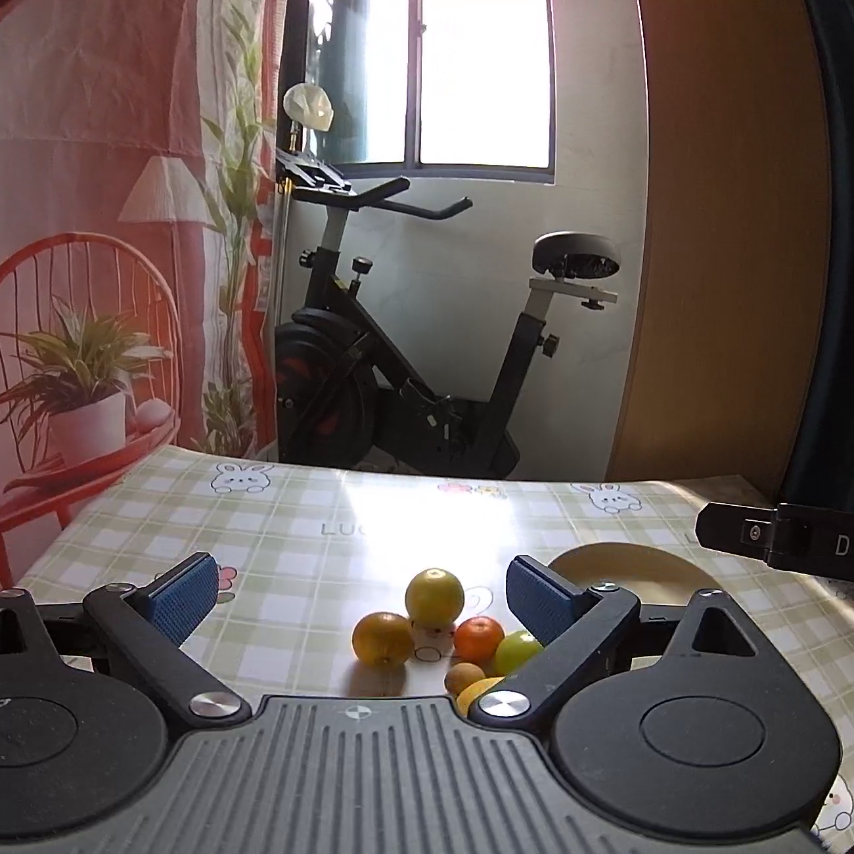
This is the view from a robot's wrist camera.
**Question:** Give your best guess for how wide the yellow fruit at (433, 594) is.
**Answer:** Maybe 4.4 cm.

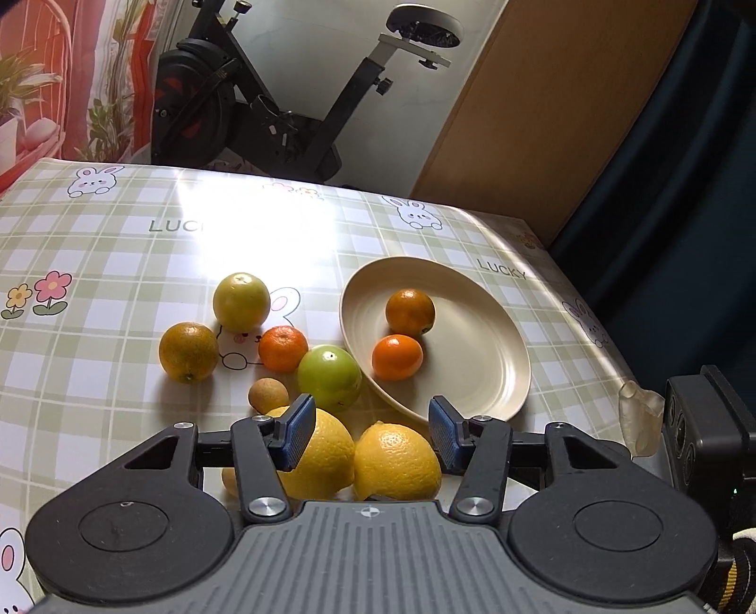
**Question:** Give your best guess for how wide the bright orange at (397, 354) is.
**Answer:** Maybe 4.0 cm.

